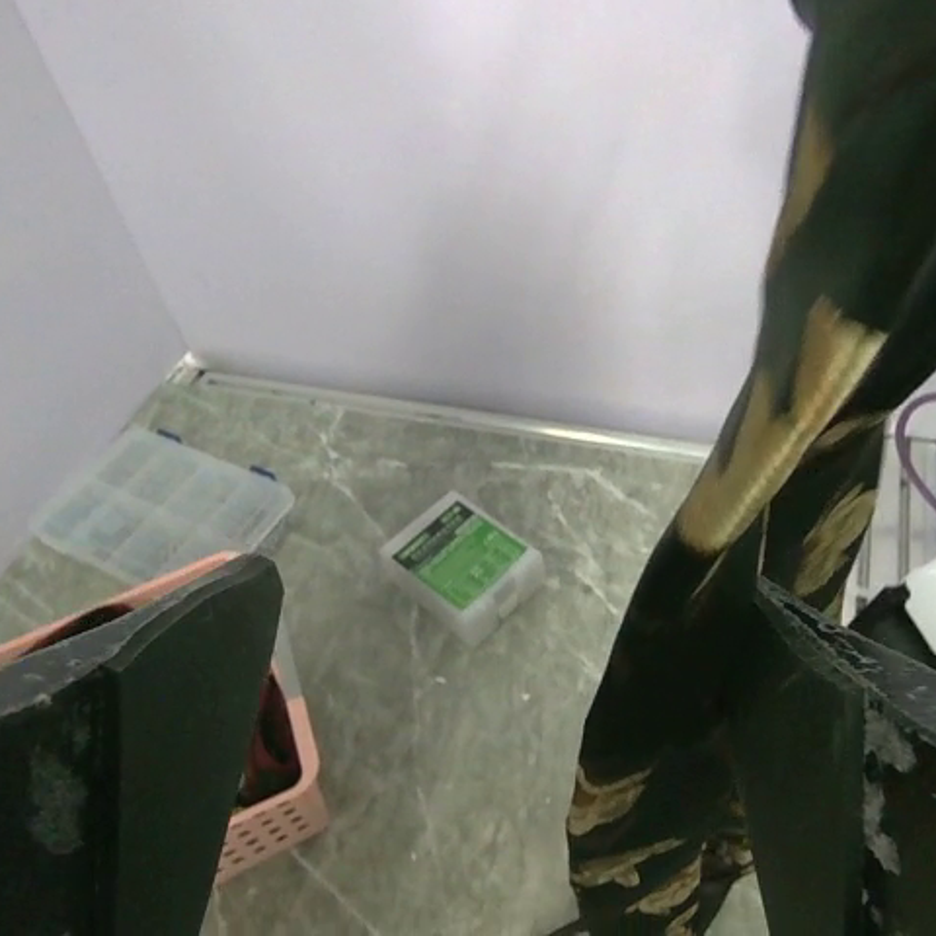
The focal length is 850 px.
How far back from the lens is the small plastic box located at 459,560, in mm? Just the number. 661
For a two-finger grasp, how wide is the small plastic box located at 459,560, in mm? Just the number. 110
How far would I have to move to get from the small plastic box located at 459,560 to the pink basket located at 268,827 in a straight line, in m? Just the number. 0.23
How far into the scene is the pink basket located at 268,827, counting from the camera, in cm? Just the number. 53
